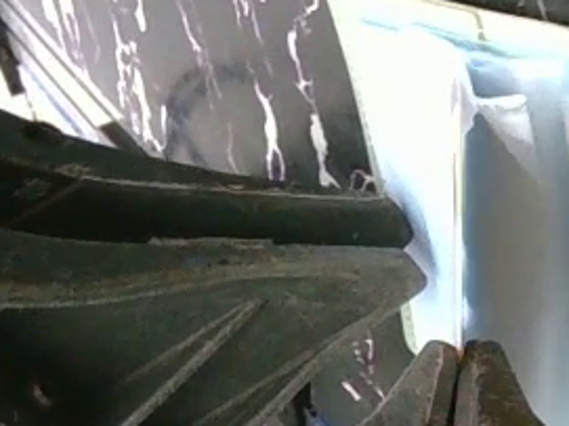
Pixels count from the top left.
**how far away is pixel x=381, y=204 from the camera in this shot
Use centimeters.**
21.2 cm

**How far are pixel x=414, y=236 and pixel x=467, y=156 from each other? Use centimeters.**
5.5 cm

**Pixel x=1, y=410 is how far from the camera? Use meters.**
0.183 m

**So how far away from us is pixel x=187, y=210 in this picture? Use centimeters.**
20.8 cm

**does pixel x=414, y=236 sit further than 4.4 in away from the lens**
yes

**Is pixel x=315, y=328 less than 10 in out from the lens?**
yes

